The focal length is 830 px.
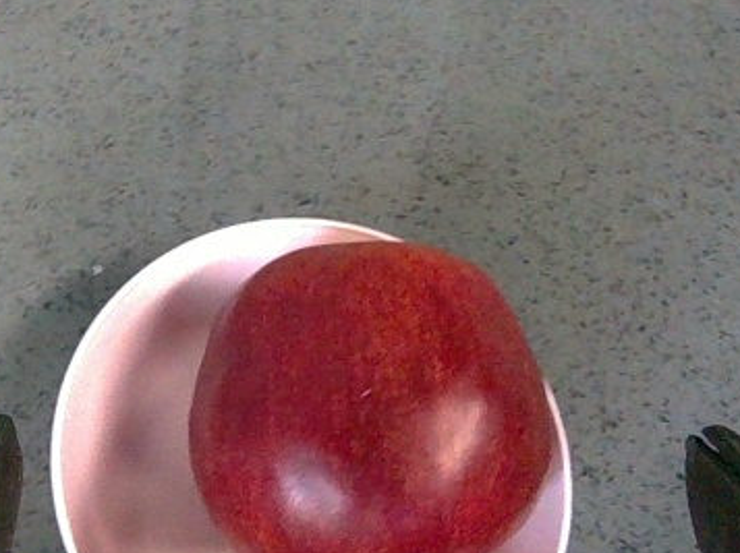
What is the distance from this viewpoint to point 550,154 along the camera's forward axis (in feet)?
0.985

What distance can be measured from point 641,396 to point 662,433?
12 millimetres

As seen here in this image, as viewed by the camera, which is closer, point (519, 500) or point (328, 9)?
point (519, 500)

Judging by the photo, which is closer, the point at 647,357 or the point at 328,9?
the point at 647,357

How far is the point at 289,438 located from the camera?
15.2 centimetres

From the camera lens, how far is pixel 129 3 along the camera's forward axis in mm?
298

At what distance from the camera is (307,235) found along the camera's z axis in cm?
20.9

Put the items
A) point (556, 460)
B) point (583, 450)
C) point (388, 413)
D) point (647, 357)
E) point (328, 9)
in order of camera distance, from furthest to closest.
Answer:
point (328, 9)
point (647, 357)
point (583, 450)
point (556, 460)
point (388, 413)

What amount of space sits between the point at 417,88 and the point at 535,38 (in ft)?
0.195

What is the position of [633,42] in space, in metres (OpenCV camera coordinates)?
(0.103, -0.093, 0.341)

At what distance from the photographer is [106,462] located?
191 mm

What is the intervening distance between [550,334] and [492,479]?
11.2cm

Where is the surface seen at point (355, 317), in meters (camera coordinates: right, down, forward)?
(-0.003, 0.008, 0.160)

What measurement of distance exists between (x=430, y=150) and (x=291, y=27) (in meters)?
0.072

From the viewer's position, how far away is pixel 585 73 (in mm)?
326

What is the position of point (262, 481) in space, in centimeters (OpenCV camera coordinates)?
(-2.0, 3.8, 15.3)

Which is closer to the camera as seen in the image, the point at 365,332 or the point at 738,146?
the point at 365,332

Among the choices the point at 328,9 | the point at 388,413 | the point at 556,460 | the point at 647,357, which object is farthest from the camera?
the point at 328,9

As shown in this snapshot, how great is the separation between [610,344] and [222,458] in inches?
5.77

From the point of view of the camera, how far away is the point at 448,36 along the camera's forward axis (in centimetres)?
32.2

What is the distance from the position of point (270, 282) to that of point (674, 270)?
0.165m

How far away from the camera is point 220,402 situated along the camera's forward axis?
16.2 centimetres

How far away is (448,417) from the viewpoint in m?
0.152
